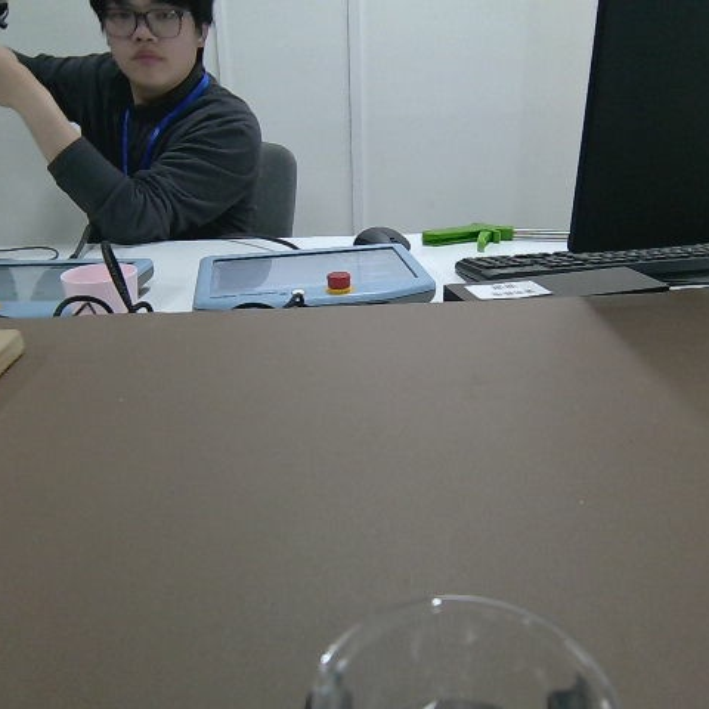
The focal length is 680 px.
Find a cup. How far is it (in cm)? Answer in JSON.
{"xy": [440, 650], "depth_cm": 21.9}
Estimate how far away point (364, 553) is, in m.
0.277
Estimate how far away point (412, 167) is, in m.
2.414
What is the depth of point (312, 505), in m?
0.307
